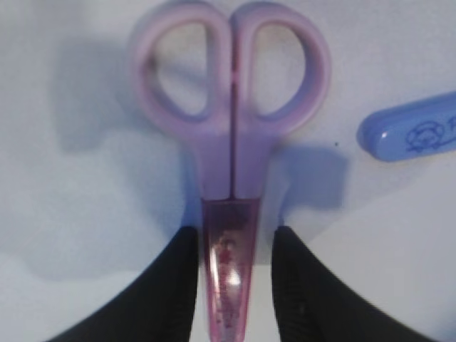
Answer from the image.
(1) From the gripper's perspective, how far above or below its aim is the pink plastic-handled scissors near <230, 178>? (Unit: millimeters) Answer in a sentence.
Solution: In the gripper frame, the vertical correction needed to align with the pink plastic-handled scissors near <230, 178> is 33 mm up.
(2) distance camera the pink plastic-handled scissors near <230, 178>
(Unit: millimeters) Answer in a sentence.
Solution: Looking through the camera, the pink plastic-handled scissors near <230, 178> are about 105 mm away.
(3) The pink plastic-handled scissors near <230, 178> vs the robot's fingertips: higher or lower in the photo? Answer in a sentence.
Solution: The pink plastic-handled scissors near <230, 178> is higher in the photo.
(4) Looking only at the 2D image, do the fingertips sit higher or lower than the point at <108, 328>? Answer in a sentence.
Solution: The fingertips are higher in the 2D image.
